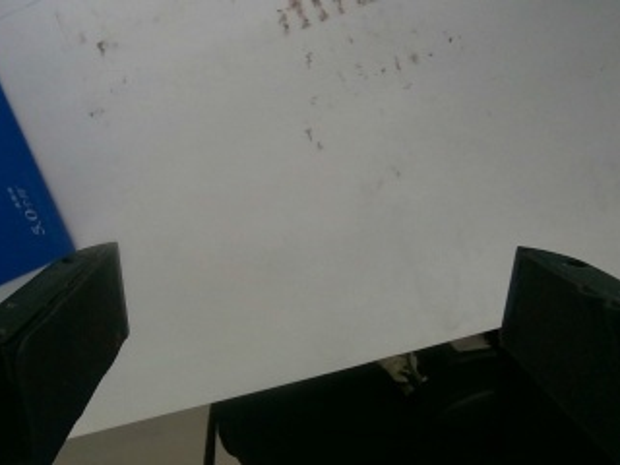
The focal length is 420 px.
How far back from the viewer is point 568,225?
28.1 cm

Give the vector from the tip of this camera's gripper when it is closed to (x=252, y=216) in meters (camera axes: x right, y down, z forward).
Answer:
(-0.037, -0.019, 0.166)

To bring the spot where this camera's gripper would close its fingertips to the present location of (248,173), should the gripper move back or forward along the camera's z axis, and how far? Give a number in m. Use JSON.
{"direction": "forward", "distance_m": 0.160}

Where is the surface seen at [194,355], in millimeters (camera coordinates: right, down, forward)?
(-85, 90, 301)

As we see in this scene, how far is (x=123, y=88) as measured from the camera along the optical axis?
262 millimetres

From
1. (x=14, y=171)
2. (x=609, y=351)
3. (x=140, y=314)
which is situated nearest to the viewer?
(x=609, y=351)

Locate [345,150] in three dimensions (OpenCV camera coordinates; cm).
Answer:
(2.2, -5.2, 27.1)

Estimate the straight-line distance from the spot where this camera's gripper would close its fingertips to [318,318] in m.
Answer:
0.19

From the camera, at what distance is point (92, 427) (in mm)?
314

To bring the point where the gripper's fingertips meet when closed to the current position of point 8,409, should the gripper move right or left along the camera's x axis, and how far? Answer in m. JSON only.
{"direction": "left", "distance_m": 0.042}

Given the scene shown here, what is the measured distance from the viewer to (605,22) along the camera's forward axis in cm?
25.6

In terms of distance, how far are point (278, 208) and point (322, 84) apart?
0.272 feet

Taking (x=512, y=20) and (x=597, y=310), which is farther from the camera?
(x=512, y=20)

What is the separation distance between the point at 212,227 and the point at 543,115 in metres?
0.22

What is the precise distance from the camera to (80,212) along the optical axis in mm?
279

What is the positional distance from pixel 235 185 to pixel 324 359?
0.14 meters

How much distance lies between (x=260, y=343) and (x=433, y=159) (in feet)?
0.56

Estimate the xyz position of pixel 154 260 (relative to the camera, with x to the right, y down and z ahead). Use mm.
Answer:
(-110, 20, 286)

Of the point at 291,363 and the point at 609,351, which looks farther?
the point at 291,363

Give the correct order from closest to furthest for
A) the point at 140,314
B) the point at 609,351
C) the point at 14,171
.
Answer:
the point at 609,351 → the point at 14,171 → the point at 140,314

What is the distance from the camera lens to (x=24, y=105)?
26.4 cm

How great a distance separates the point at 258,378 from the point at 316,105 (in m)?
0.20

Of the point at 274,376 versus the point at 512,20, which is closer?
the point at 512,20

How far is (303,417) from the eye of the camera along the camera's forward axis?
397 millimetres

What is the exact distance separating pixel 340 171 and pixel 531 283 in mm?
193

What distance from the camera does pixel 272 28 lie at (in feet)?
0.84

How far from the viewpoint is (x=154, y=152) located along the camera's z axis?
0.888 feet
